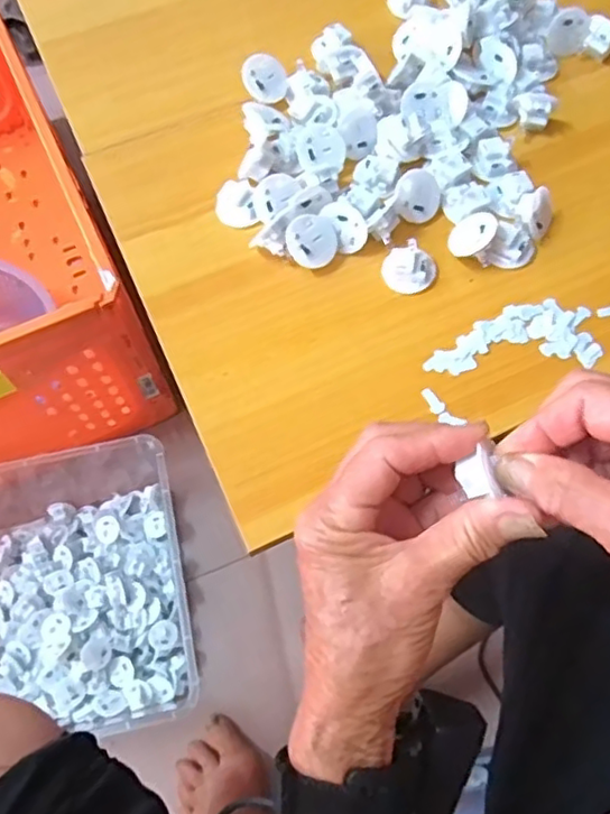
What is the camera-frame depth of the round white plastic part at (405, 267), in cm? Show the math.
Edges: (390, 249), (427, 289)
Real size parallel to the image plane: about 3.4 cm
Size in pixels = sqrt((427 - 390)^2 + (289 - 249)^2) = 54 px
Focal length: about 680 px
Distance from the camera = focal length * real size / size in pixels = 680 * 3.4 / 54 = 42.8 cm
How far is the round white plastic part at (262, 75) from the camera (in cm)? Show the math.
Edges: (265, 53), (265, 104)
Real size parallel to the image plane: about 3.6 cm
Size in pixels = 104 - 53 = 51 px
Distance from the camera = focal length * real size / size in pixels = 680 * 3.6 / 51 = 48.0 cm
